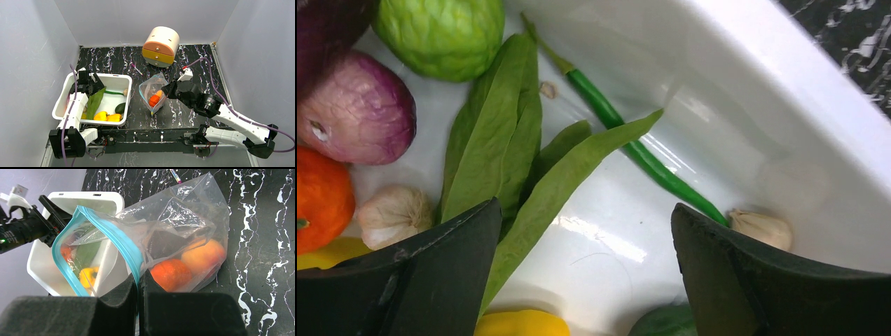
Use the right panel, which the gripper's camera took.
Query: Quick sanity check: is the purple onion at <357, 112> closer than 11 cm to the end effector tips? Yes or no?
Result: no
